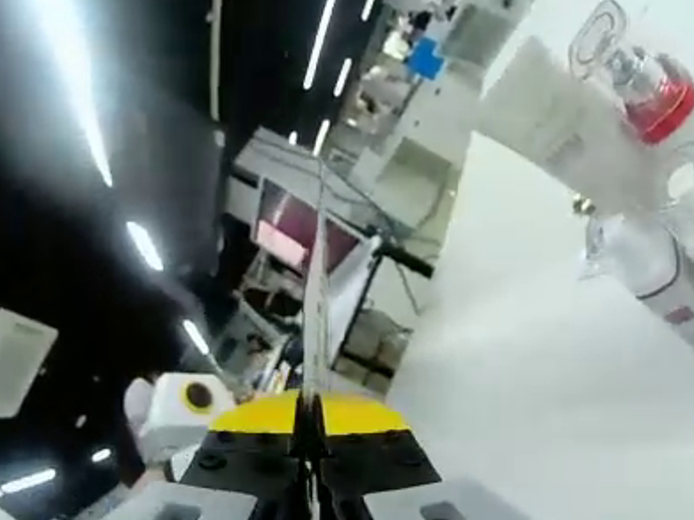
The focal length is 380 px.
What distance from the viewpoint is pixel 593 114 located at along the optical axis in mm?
133

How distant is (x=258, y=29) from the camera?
3.508 metres

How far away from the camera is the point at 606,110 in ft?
0.423

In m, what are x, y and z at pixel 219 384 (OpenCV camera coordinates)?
(-0.099, 0.101, 0.276)

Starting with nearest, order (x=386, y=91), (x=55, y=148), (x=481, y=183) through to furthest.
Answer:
(x=481, y=183)
(x=55, y=148)
(x=386, y=91)

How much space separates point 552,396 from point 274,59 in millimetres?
4847

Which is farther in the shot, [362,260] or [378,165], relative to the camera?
[378,165]

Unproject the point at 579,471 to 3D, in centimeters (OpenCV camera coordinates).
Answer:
(16.0, 14.5, 18.9)

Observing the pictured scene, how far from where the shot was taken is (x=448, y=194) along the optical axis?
3446 mm

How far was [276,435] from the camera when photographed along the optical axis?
87mm

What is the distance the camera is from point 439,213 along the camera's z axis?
351.0cm

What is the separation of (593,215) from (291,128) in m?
5.393

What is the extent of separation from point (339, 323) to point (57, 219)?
103.19 inches

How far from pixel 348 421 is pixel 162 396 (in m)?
0.215

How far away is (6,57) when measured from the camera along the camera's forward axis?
1144mm

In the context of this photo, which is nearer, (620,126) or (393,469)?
(393,469)

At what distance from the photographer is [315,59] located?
15.137 ft

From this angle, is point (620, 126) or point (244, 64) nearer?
point (620, 126)

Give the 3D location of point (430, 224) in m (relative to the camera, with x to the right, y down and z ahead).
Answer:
(0.816, -0.337, 3.607)

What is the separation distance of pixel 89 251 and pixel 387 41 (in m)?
4.411

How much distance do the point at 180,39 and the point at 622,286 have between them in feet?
10.684

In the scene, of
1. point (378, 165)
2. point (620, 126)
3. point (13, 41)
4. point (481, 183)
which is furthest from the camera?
point (378, 165)

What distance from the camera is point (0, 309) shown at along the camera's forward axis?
159.2 cm
